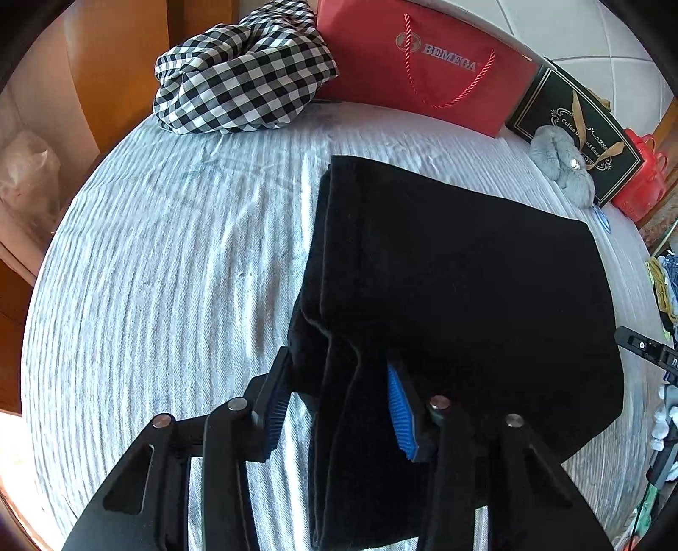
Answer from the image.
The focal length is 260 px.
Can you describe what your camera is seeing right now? My gripper is at a folded black cloth on a pale ribbed cover, with a checked cloth, a red bag and other items along the far edge.
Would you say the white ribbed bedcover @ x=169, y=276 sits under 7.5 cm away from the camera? no
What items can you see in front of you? Black cloth, checked cloth, red bag, dark box with gold trim, grey fluffy item, red plastic bag, pale ribbed cover, another gripper at the right edge
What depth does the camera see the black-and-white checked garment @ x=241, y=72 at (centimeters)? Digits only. 14.7
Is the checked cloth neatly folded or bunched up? The checked cloth is bunched up in a loose heap.
